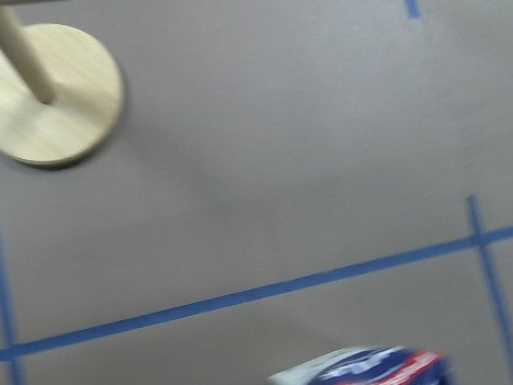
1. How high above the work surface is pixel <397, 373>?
It's 17.3 cm up.
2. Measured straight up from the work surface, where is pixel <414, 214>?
It's 0.0 cm up.
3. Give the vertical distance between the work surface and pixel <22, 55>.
Its height is 8.7 cm.
